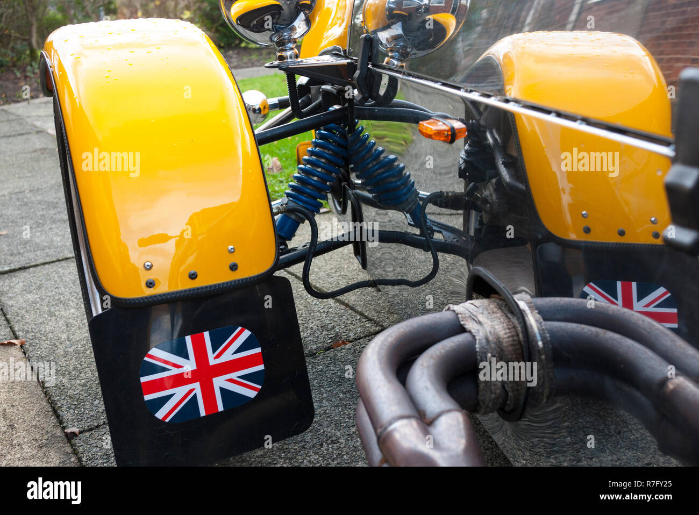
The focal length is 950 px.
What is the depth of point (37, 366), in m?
1.716
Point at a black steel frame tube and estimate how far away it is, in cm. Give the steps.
Position in the image: (300, 126)
Edge pixels: (256, 139), (347, 112)
Apparent size = sqrt((347 - 256)**2 + (139 - 112)**2) = 95 px
Real size ~ 14.3 cm
Depth = focal length * real size / apparent size = 950 * 14.3 / 95 = 143.0 cm
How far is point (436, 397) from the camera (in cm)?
90.2
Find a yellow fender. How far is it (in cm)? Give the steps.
Position in the image: (161, 160)
Edge pixels: (111, 21), (209, 292)
Apparent size = sqrt((209 - 111)**2 + (292 - 21)**2) = 288 px
Real size ~ 36.5 cm
Depth = focal length * real size / apparent size = 950 * 36.5 / 288 = 120.4 cm
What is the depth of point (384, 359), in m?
0.935
